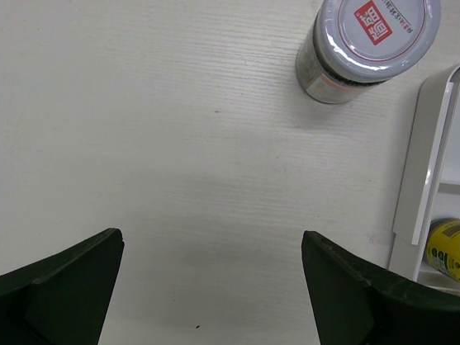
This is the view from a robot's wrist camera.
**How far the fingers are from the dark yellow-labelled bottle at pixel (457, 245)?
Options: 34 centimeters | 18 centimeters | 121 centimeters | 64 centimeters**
18 centimeters

